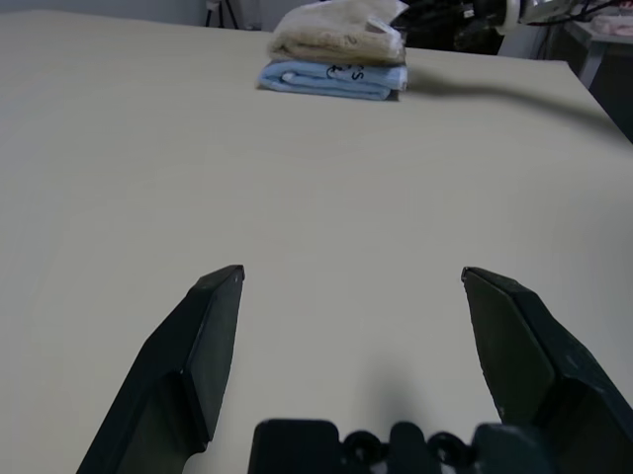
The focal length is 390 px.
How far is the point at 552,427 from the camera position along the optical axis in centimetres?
7.8

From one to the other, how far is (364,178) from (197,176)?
0.438ft

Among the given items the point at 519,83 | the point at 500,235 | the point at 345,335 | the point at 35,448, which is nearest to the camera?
the point at 35,448

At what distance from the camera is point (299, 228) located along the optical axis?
249mm

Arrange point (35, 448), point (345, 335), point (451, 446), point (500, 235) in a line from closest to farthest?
1. point (451, 446)
2. point (35, 448)
3. point (345, 335)
4. point (500, 235)

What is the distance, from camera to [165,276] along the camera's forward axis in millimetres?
207

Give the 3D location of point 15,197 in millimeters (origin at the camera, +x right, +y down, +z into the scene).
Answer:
(-213, -33, 271)

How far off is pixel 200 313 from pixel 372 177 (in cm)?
25.0

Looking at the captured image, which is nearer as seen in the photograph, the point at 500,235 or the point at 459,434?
the point at 459,434

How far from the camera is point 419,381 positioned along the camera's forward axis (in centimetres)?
16.5

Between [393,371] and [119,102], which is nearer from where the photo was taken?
[393,371]

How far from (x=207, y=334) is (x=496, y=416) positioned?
0.126 meters

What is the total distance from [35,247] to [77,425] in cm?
13.4

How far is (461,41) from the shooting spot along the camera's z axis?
444 millimetres

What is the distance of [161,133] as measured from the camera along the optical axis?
14.83 inches

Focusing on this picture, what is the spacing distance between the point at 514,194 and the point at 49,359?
1.044 feet

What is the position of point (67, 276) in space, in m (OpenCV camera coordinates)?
(-0.134, 0.018, 0.207)

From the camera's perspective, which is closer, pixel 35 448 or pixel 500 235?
pixel 35 448

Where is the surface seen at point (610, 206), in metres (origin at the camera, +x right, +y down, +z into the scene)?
(0.227, -0.028, 0.298)

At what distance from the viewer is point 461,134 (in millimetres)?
409

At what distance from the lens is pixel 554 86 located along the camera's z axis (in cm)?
57.9

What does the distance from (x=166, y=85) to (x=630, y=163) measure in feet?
1.760

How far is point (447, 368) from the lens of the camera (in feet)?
0.561
